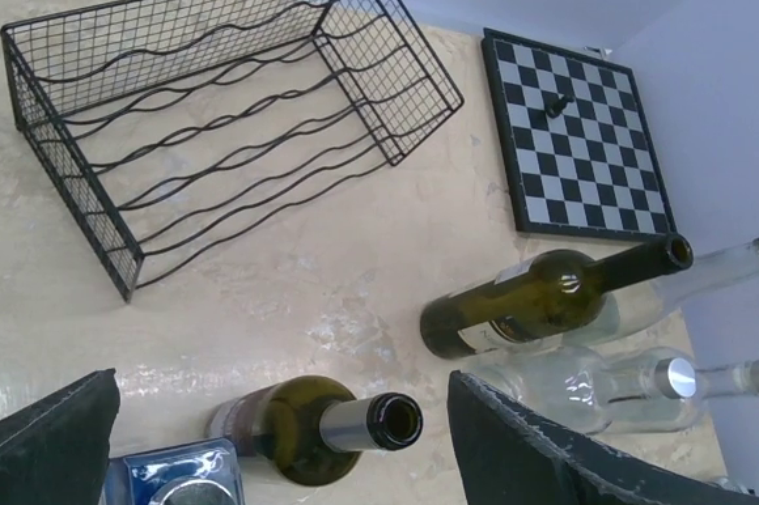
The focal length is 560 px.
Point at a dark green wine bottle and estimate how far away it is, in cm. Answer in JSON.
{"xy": [541, 301], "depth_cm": 49.0}
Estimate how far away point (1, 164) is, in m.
0.518
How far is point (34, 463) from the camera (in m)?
0.099
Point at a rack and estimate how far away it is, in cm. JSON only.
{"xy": [216, 96], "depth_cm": 62.6}
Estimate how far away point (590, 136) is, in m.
0.843
